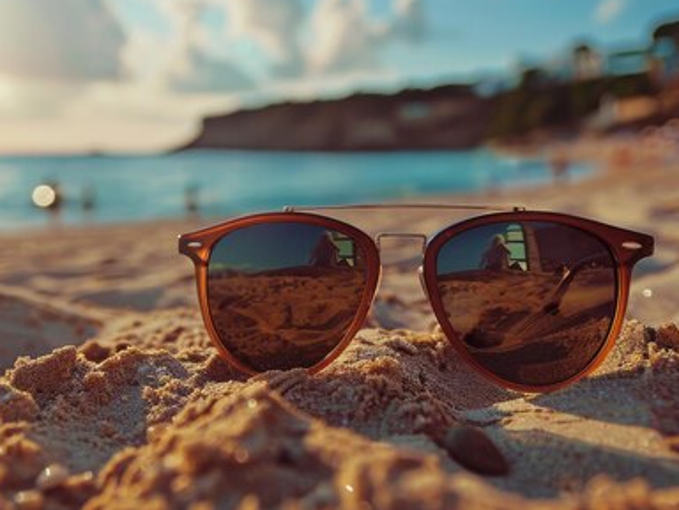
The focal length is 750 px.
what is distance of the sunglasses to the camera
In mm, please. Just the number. 243
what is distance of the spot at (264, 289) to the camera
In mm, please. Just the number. 246
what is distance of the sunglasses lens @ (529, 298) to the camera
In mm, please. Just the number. 236
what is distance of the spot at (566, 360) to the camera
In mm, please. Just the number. 226
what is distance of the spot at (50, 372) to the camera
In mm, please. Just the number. 228
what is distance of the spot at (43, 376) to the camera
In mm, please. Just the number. 226
